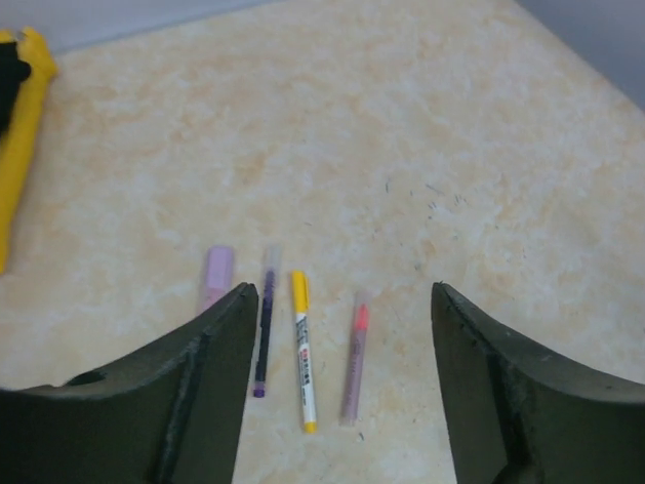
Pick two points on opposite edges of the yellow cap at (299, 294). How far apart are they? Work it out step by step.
Actual size ~ 3.8 cm
Opposite edges: (299, 271), (299, 312)
Size in pixels = 312 - 271 = 41 px
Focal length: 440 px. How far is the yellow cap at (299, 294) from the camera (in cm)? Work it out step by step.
Depth = focal length * actual size / size in pixels = 440 * 3.8 / 41 = 40.8 cm
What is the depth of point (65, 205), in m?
0.424
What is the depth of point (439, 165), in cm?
52.1
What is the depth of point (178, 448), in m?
0.080
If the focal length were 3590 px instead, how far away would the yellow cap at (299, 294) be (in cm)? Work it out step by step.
Depth = focal length * actual size / size in pixels = 3590 * 3.8 / 41 = 332.7 cm
